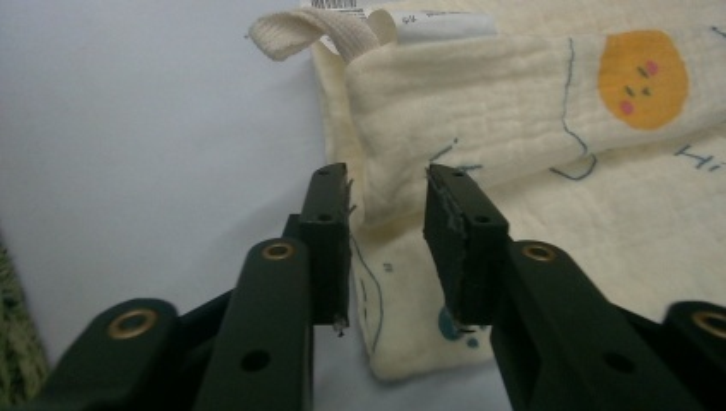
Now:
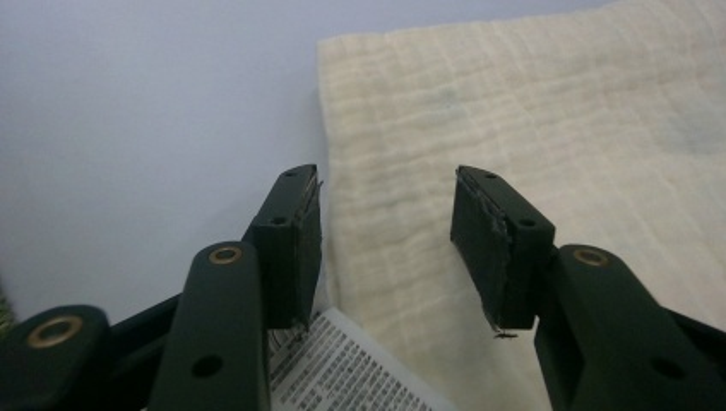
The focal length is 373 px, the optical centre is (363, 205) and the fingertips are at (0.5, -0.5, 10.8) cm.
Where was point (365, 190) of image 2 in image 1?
[347, 110]
